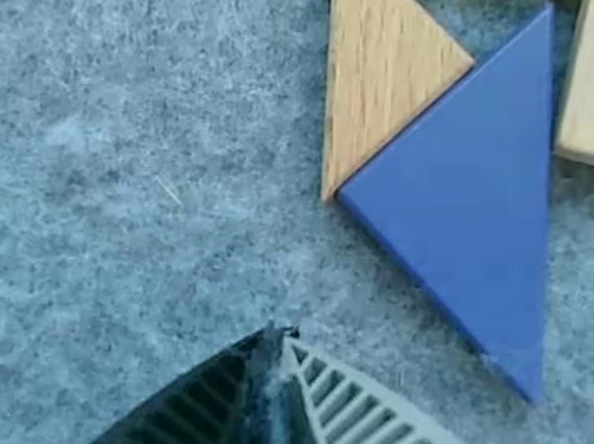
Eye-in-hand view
How much distance lies between pixel [236, 254] and the wooden triangle near [379, 64], point to point (centimeters)? Reply in plain English. Answer: In the real scene, pixel [236, 254] and the wooden triangle near [379, 64] are separated by 4.1 cm, point to point.
Where along the depth axis is the wooden triangle near [379, 64], counting from the camera (centimeters)? Reply in plain English. Answer: The distance between the lens and the wooden triangle near [379, 64] is 12.7 cm.
Report the depth value at pixel [187, 211]. Give it in centimeters. Reply in plain English. Answer: Pixel [187, 211] sits 13.7 cm from the camera.
Can you tell how far pixel [123, 187] is from the camera (centimeters)? Reply in plain English. Answer: In camera coordinates, pixel [123, 187] has a depth of 13.9 cm.
how far away is pixel [408, 342] from the camera in this shot
Give it in centimeters. Reply in plain English. Answer: Relative to the camera, pixel [408, 342] sits at a depth of 13.1 cm.
